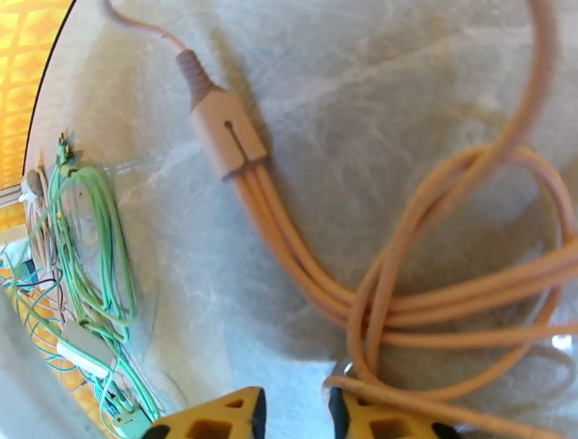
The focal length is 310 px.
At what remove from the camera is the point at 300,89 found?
7.3cm

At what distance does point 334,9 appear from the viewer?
60 millimetres

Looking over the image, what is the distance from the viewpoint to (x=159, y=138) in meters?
0.107

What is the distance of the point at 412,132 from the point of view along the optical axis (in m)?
0.062

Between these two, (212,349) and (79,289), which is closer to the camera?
(212,349)

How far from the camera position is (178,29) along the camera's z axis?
0.289 feet

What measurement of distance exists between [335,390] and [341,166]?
0.066 m

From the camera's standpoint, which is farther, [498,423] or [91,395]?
[91,395]

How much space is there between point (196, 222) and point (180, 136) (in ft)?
0.107

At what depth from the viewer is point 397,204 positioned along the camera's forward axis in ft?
0.225

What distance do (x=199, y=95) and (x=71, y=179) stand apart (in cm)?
13.9

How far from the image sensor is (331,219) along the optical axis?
7.9 cm

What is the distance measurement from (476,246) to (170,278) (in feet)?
0.395

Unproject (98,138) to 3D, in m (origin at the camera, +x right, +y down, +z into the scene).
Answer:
(-0.117, -0.057, 0.140)

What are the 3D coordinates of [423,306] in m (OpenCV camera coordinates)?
(0.030, 0.017, 0.068)

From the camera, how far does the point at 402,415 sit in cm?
6.7

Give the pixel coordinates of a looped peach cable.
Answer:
(289, 237)

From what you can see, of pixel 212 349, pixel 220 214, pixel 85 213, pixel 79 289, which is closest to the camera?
pixel 220 214
